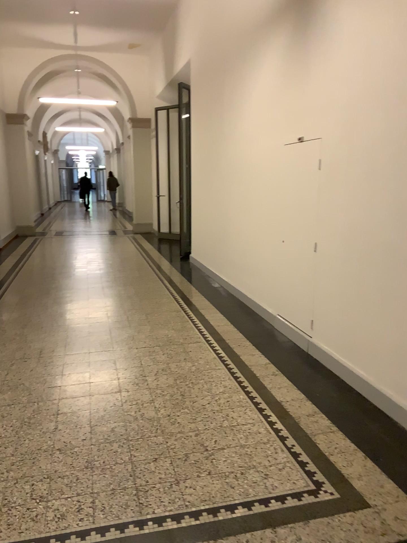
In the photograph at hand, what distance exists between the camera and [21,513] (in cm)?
198

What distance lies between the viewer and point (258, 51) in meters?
4.61

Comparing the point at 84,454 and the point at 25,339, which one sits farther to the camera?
the point at 25,339

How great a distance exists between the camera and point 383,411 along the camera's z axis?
110 inches

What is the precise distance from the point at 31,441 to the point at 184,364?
1331 mm

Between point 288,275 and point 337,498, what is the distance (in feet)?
7.70

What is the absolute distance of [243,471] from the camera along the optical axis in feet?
7.41

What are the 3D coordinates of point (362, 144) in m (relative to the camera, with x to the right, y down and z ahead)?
(1.03, -0.82, 2.95)

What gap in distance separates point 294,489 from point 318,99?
2.75m

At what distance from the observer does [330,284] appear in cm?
345

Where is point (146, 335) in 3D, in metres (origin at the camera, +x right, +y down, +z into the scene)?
(-0.54, 0.61, 4.20)

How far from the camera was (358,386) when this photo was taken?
310cm

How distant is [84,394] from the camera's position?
3045 millimetres

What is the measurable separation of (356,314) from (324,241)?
2.16 feet

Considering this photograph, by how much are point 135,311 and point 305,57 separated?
9.70 feet

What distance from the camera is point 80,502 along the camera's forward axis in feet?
6.66

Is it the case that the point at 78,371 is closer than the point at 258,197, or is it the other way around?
the point at 78,371

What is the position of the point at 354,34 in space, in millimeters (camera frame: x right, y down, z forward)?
(984, -1551, 2967)

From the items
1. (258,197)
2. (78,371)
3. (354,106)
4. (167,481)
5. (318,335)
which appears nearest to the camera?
(167,481)

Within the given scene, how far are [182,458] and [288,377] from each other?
4.00 ft

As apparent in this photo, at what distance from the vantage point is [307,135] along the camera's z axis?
3662mm

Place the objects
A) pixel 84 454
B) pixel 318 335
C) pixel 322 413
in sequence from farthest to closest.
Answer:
1. pixel 318 335
2. pixel 322 413
3. pixel 84 454

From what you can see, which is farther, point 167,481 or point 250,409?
point 250,409
